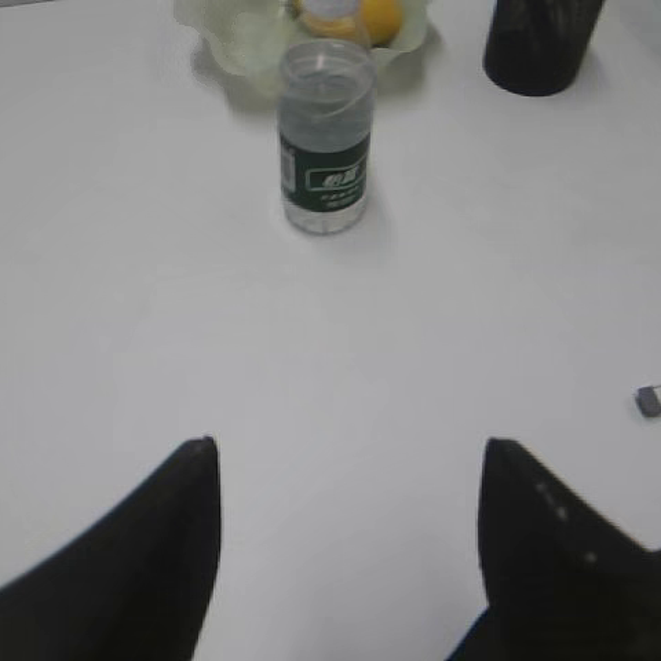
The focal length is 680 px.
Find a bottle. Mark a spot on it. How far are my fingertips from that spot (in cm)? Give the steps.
Where the fingertips would meet: pixel (348, 506), depth ≈ 12.0 cm
Bottle: pixel (328, 97), depth ≈ 37.5 cm
Forward = object depth - fingertip depth = 37.5 - 12.0 = 25.5 cm
Right of the fingertips ≈ -0.5 cm
Down from the fingertips ≈ -15.1 cm
Distance = √(forward² + right² + down²) = √(25.5² + (-0.5)² + (-15.1)²) = 29.6 cm
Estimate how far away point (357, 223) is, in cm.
46.8
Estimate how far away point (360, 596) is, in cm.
33.4
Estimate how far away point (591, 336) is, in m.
0.419
